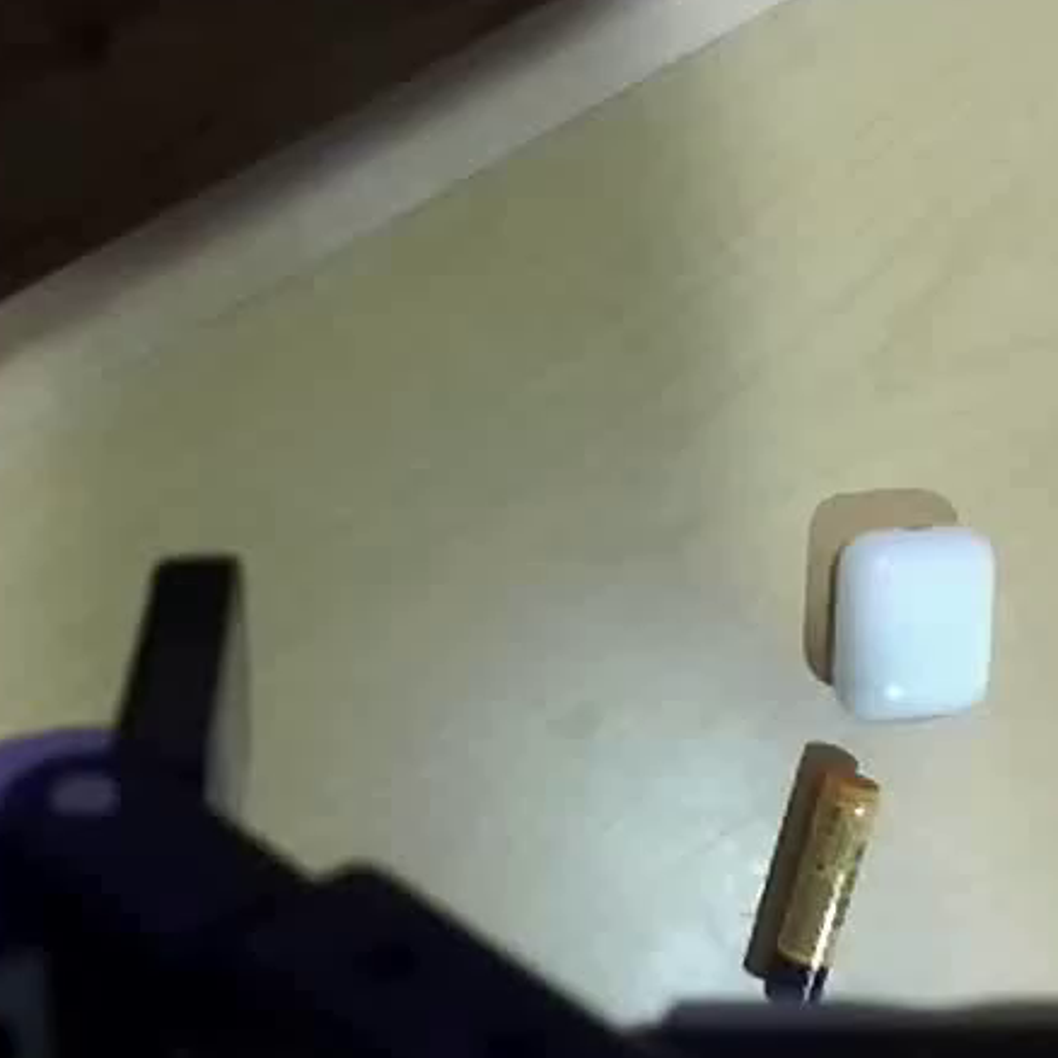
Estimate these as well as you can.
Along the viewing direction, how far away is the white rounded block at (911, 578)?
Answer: 475 millimetres
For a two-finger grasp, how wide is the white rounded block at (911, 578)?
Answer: 42 millimetres
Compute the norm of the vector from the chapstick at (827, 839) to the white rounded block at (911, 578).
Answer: 82 millimetres
